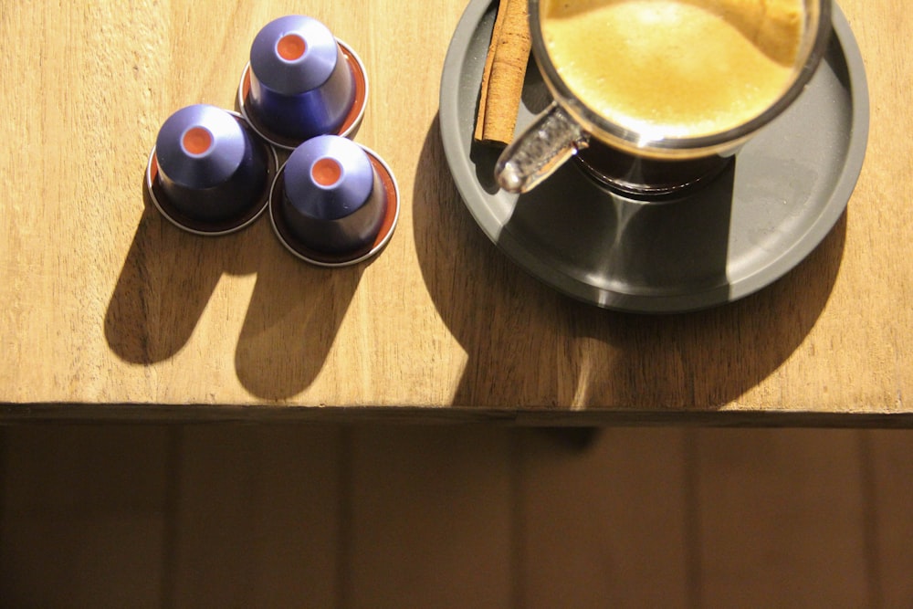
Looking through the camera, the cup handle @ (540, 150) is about 31.1 centimetres away.
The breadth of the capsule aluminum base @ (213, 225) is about 3.5 centimetres.
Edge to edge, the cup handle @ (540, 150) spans 1.2 centimetres.
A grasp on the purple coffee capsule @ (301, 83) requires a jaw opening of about 3.7 centimetres.
